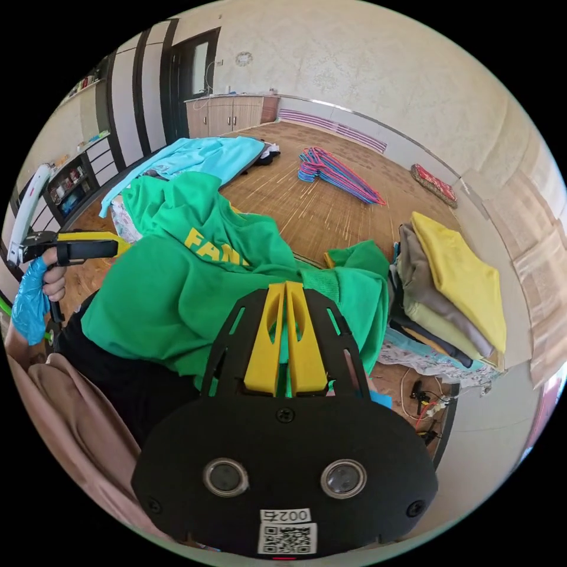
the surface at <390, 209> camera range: 74.8 centimetres
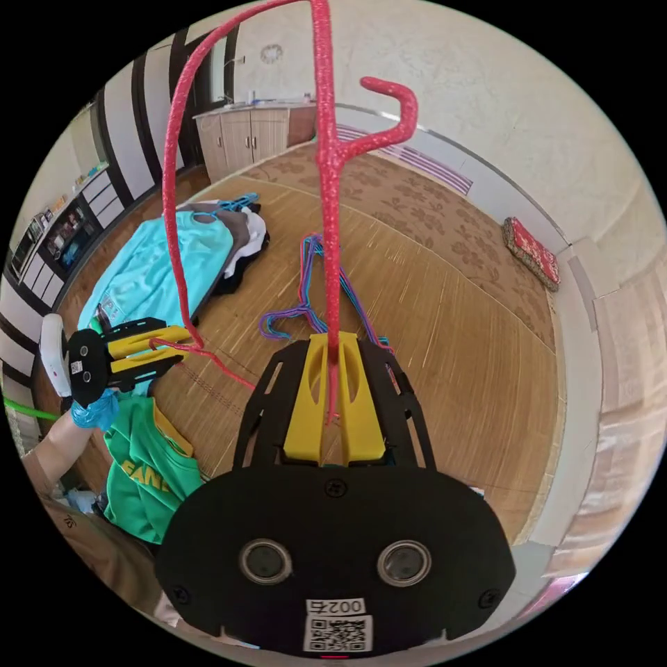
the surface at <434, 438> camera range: 50.2 centimetres
